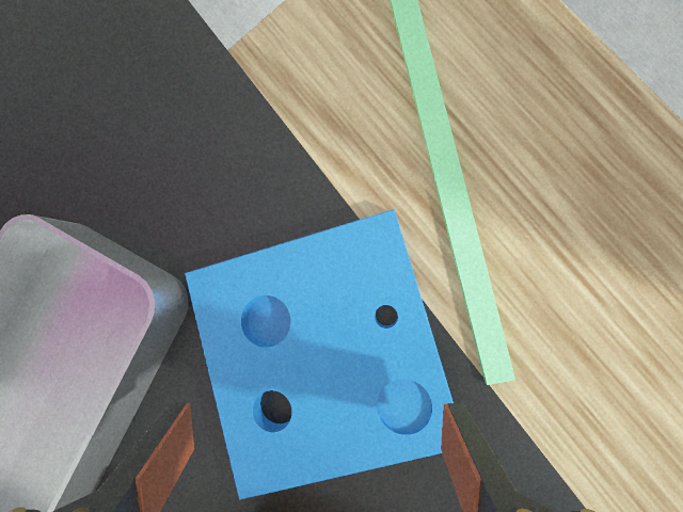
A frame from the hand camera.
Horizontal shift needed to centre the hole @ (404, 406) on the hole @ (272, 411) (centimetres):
5.8cm
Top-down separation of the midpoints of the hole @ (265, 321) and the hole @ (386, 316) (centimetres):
5.4cm
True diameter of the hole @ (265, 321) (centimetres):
2.3cm
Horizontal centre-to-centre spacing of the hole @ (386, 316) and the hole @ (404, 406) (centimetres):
3.9cm
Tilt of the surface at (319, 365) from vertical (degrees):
90°
